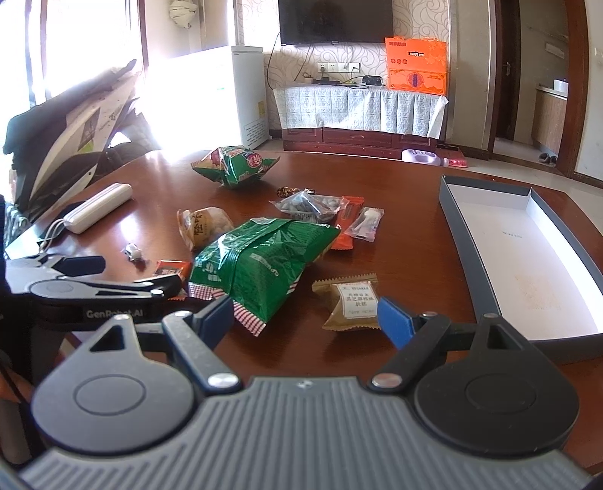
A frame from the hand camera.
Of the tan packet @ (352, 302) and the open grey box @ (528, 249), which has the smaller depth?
the tan packet

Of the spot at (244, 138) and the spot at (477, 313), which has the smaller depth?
the spot at (477, 313)

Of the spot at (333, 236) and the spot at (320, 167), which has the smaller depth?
the spot at (333, 236)

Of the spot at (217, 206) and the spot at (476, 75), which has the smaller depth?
the spot at (217, 206)

